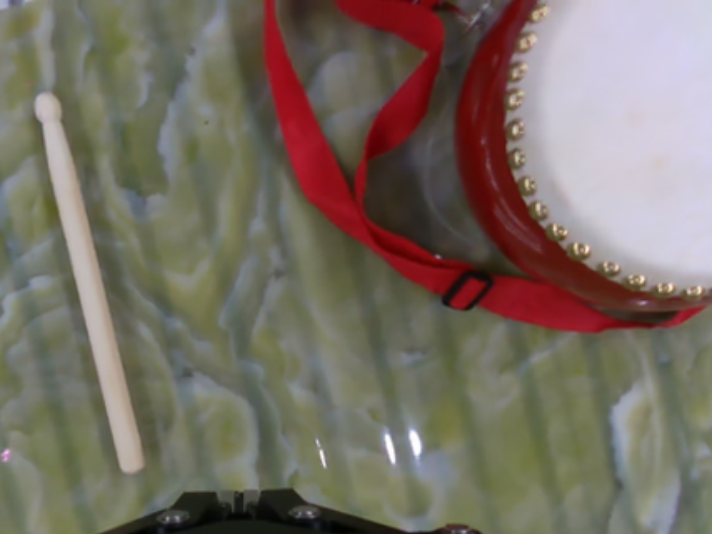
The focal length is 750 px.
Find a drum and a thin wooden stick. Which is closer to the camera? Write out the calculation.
Drum: at (614, 134), depth ≈ 32.9 cm
Thin wooden stick: at (47, 105), depth ≈ 44.1 cm
Compare the depths: 32.9 < 44.1
Answer: drum
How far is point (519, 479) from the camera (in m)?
0.456
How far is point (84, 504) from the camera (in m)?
0.466
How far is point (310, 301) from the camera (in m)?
0.453
